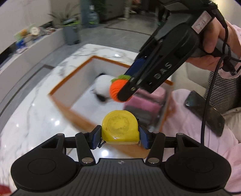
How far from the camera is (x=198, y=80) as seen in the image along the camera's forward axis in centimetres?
52.4

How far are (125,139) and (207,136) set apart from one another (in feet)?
1.195

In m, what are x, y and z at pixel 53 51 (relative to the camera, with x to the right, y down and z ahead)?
(-1.072, -0.783, 1.448)

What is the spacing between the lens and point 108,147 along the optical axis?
0.294m

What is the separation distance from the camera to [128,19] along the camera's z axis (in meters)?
2.651

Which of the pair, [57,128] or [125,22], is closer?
[57,128]

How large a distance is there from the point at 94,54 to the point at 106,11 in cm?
234.5

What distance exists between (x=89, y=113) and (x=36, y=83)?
3.653 feet

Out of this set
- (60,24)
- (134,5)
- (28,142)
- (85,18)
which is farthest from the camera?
(134,5)

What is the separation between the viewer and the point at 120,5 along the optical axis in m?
2.349

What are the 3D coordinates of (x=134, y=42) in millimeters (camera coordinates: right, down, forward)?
(219, -891, 1559)

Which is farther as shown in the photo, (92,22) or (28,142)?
(92,22)

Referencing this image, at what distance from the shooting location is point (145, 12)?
11.850 ft

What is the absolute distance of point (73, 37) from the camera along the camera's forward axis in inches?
58.09

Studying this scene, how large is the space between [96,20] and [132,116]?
2659 mm

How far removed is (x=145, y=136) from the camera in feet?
0.368

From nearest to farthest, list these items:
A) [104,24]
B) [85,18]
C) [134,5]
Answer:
1. [85,18]
2. [104,24]
3. [134,5]

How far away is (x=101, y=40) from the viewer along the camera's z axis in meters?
1.592

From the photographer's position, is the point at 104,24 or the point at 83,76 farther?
the point at 104,24

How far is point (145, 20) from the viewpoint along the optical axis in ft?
8.750

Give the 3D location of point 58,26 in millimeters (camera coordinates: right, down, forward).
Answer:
(-1084, -1291, 1407)

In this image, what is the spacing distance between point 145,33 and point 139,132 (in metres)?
2.281

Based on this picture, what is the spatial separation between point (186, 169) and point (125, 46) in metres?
1.645
